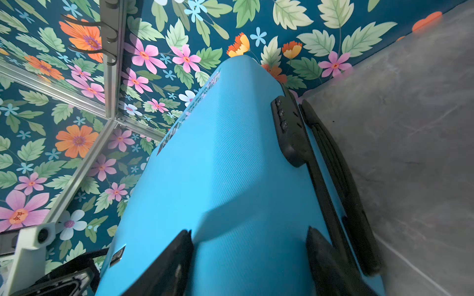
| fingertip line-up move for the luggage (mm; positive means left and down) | [+6, -14] |
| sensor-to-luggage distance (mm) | 83 |
